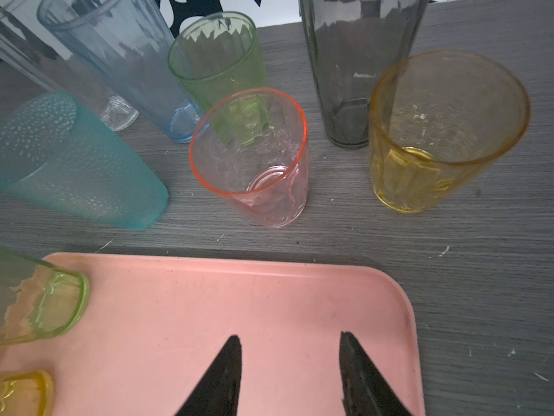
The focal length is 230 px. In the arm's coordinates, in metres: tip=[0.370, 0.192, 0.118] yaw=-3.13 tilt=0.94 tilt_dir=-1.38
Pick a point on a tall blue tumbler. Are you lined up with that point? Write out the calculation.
Tall blue tumbler: at (117, 33)
Where the gripper would land if it went straight down: (319, 335)
Gap right in the picture ≈ -0.130 m
Gap up in the picture ≈ 0.198 m
Picture right, in the arm's axes = (cos(yaw), sin(yaw)) = (cos(-3.13), sin(-3.13)) = (-1.000, -0.012)
Picture up, in the arm's axes = (-sin(yaw), cos(yaw)) = (0.012, -1.000)
Move = gap right × picture right + gap up × picture up = -0.130 × (-1.000, -0.012) + 0.198 × (0.012, -1.000) = (0.132, -0.196) m
Goal = tip + move = (0.370, 0.192) + (0.132, -0.196) = (0.502, -0.004) m
Length of the move = √(0.132² + (-0.196)²) = 0.236 m
Lined up (within 0.02 m)? 0.236 ≥ 0.02, so no
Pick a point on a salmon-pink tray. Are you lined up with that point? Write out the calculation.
Salmon-pink tray: at (129, 363)
Where the gripper would land if it went straight down: (319, 335)
Gap right in the picture ≈ -0.167 m
Gap up in the picture ≈ -0.021 m
Picture right, in the arm's axes = (cos(yaw), sin(yaw)) = (cos(-3.13), sin(-3.13)) = (-1.000, -0.012)
Picture up, in the arm's axes = (-sin(yaw), cos(yaw)) = (0.012, -1.000)
Move = gap right × picture right + gap up × picture up = -0.167 × (-1.000, -0.012) + (-0.021) × (0.012, -1.000) = (0.167, 0.023) m
Goal = tip + move = (0.370, 0.192) + (0.167, 0.023) = (0.537, 0.215) m
Length of the move = √(0.167² + 0.023²) = 0.169 m
Lined up (within 0.02 m)? 0.169 ≥ 0.02, so no
